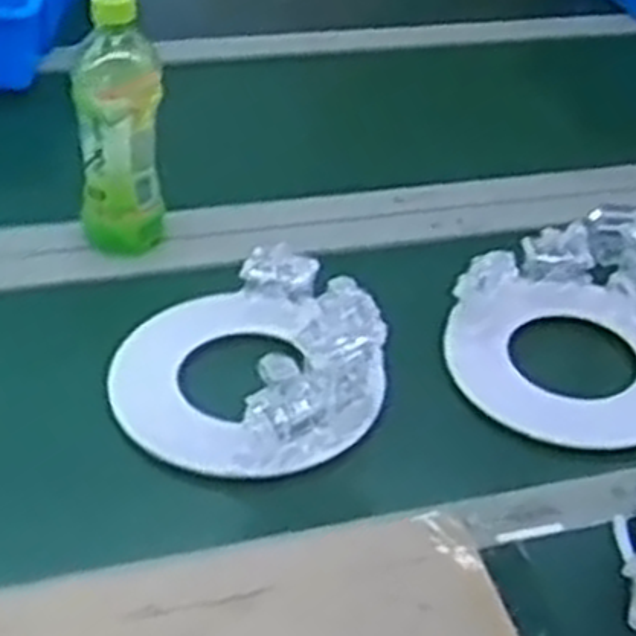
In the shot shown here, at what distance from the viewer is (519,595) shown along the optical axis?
2.355 feet

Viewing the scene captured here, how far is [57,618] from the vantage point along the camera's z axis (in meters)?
0.712

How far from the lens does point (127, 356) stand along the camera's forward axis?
2.888ft

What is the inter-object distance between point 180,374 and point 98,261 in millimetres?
158

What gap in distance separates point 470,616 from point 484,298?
0.348 metres

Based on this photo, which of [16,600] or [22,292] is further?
[22,292]

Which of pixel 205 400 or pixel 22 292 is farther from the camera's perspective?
pixel 22 292

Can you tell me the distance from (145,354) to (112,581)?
202 millimetres

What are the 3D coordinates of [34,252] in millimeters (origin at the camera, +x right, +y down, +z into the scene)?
(-237, -56, 1021)

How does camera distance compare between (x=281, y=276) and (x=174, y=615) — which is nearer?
(x=174, y=615)

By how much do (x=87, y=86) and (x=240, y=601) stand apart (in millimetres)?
446

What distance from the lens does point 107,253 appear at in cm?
100.5

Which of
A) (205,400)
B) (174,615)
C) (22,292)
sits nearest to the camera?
(174,615)

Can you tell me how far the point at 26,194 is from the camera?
52.18 inches

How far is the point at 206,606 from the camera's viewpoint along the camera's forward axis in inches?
27.62

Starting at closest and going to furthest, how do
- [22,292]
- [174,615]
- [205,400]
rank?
1. [174,615]
2. [205,400]
3. [22,292]

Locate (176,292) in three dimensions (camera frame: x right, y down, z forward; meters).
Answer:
(-0.116, -0.022, 1.002)

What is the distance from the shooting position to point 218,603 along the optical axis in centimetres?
70.1

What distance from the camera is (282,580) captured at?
70.4cm

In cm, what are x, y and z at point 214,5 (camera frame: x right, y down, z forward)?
(-15.7, -47.0, 178.6)

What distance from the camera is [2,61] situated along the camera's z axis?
1.262 meters

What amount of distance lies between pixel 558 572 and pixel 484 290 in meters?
0.317

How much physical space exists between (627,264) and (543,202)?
0.140 m
